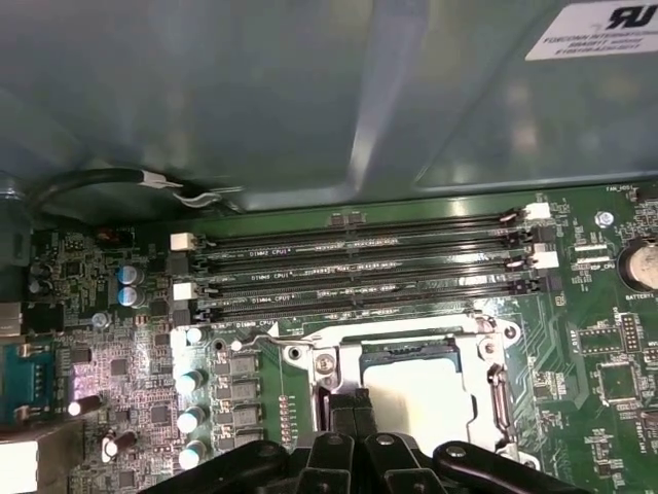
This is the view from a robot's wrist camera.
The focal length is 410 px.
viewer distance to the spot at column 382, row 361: 16.8 cm
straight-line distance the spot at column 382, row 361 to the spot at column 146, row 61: 13.5 cm
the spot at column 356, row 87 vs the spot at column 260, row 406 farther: the spot at column 260, row 406
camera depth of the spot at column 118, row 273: 17.1 cm
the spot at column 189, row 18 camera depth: 7.0 cm
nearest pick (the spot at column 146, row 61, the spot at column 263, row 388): the spot at column 146, row 61
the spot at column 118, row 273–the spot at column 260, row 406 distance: 8.2 cm
